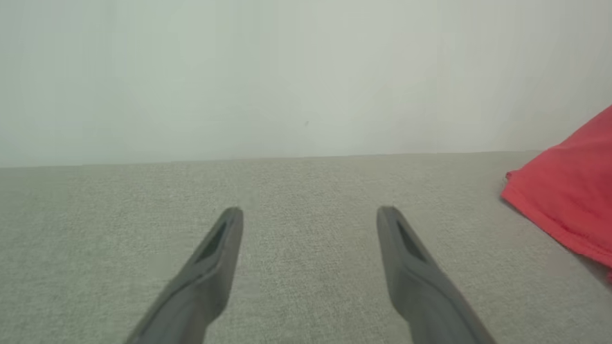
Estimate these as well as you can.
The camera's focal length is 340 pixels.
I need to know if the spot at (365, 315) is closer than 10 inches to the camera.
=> yep
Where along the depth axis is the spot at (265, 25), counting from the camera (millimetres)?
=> ~482 millimetres
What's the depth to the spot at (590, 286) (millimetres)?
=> ~241 millimetres
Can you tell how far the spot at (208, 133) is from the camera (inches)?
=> ~20.3 inches
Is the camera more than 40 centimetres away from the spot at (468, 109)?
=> yep
